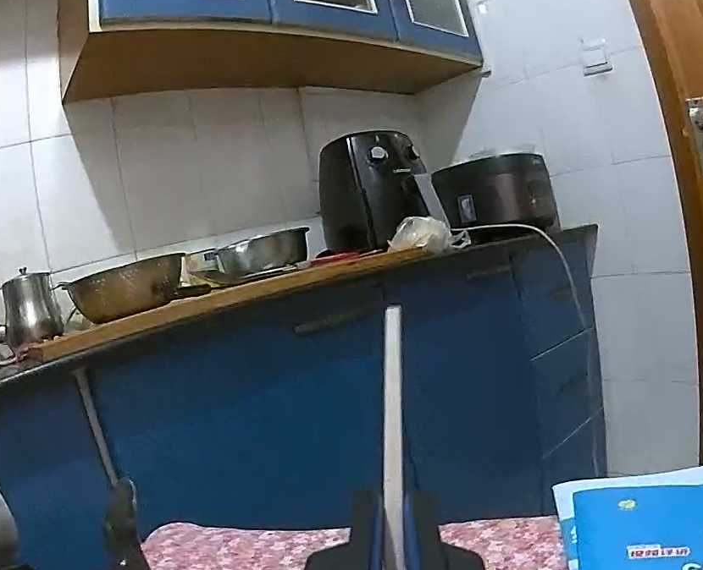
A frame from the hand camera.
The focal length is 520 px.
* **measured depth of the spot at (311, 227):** 139 cm
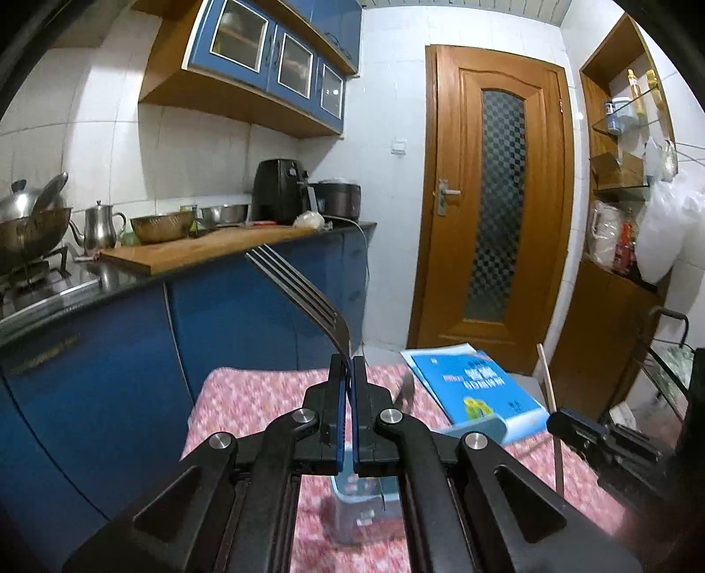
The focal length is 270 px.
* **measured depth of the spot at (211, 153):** 96 cm
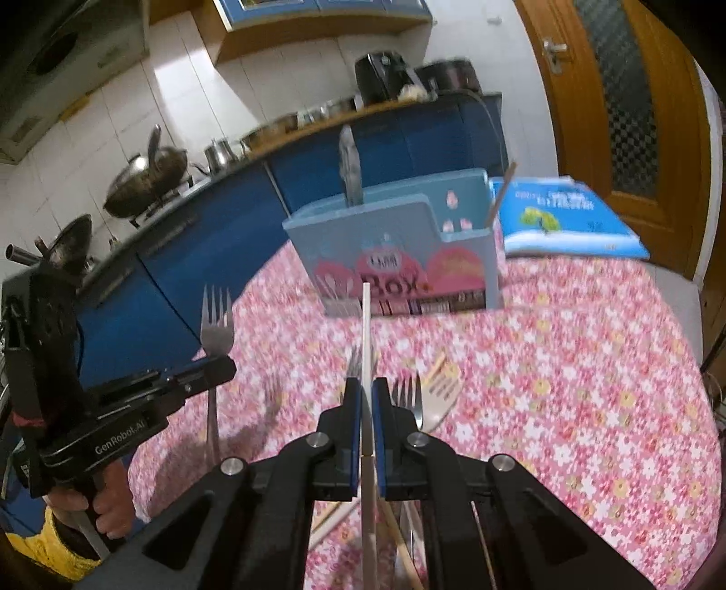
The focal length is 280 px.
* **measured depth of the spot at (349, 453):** 7 cm
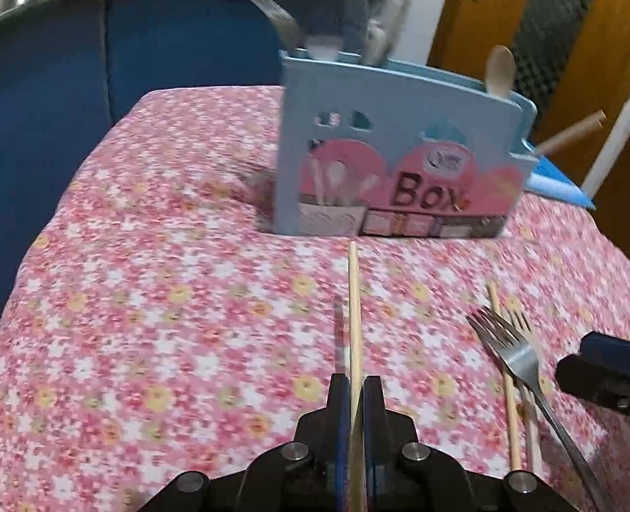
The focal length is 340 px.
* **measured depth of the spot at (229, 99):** 41 cm
